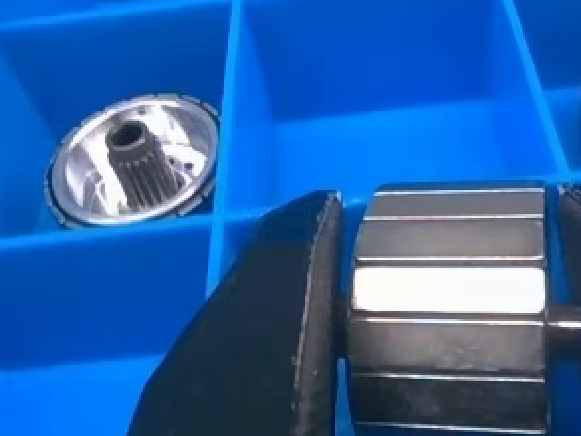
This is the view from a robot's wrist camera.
The 3D distance between the surface at x=203, y=24 and the surface at x=492, y=264 comes to 8.9 cm.
Straight-line distance, the surface at x=490, y=357 to the surface at x=0, y=312: 7.9 cm.
Measured from the camera, the surface at x=203, y=24 is 15.5 cm away.
The surface at x=193, y=345 has a depth from the camera of 7.0 cm.
